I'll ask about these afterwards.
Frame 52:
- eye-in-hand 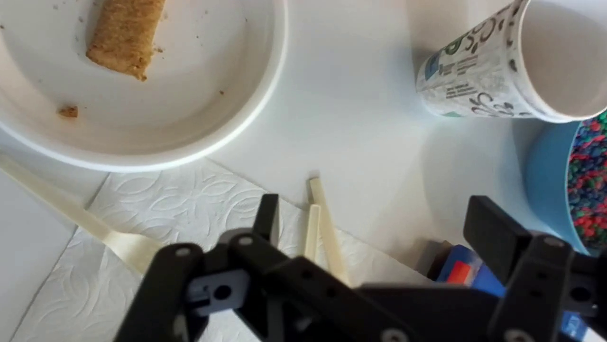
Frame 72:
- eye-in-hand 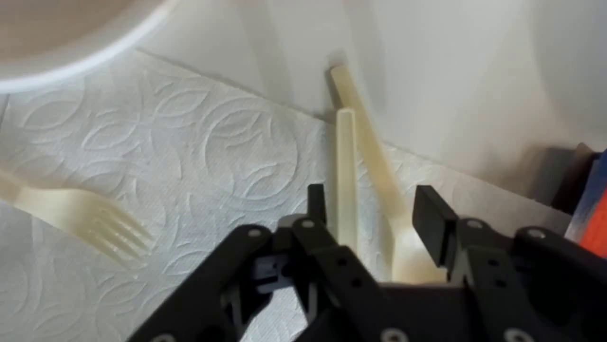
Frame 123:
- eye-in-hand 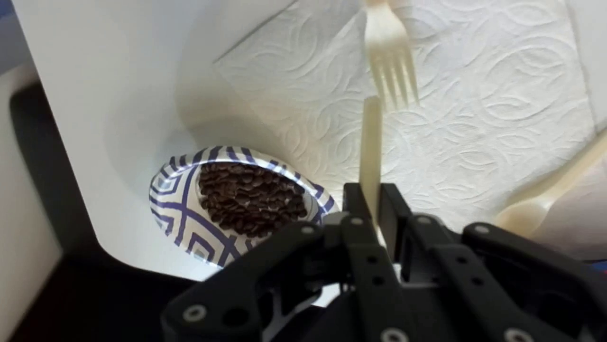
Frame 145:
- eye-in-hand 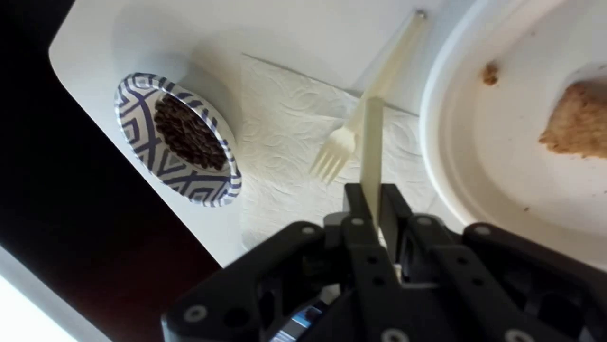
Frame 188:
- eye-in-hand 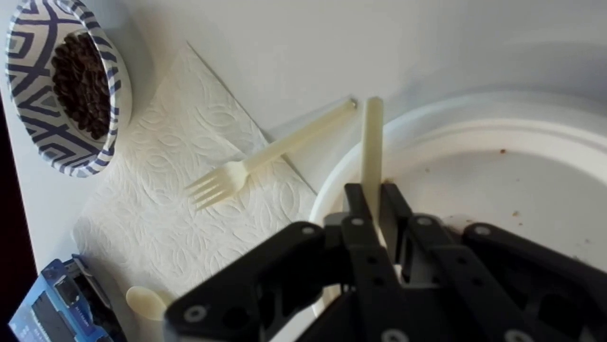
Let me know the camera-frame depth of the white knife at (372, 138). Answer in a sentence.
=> Along the camera's viewing axis, the white knife at (372, 138) is 16.6 centimeters out.
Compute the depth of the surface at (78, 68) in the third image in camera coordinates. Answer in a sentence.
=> The surface at (78, 68) in the third image has a depth from the camera of 23.3 centimeters.
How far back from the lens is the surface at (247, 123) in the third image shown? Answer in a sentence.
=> The surface at (247, 123) in the third image shown appears at a camera distance of 24.7 centimeters.
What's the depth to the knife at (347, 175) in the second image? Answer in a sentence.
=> The distance from the camera to the knife at (347, 175) in the second image is 18.5 centimeters.
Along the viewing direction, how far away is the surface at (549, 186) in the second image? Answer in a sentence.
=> Measured from the camera, the surface at (549, 186) in the second image is 20.4 centimeters away.
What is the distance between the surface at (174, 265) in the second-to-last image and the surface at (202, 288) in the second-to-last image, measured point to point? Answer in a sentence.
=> Measured in 3D, the distance from the surface at (174, 265) in the second-to-last image to the surface at (202, 288) in the second-to-last image is 101.9 centimeters.
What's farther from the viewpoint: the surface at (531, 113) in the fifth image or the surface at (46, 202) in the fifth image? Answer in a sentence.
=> Between the surface at (531, 113) in the fifth image and the surface at (46, 202) in the fifth image, the greater distance from the camera belongs to the surface at (46, 202) in the fifth image.
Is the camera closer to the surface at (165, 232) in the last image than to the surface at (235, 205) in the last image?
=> No.
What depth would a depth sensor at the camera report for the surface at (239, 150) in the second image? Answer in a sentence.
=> The surface at (239, 150) in the second image lies at roughly 17.8 centimeters from the camera.
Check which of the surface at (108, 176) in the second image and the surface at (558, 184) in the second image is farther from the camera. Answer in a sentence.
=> Between the surface at (108, 176) in the second image and the surface at (558, 184) in the second image, the object deeper in the scene is the surface at (558, 184) in the second image.
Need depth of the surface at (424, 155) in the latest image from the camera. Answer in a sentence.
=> The surface at (424, 155) in the latest image sits 20.2 centimeters from the camera.
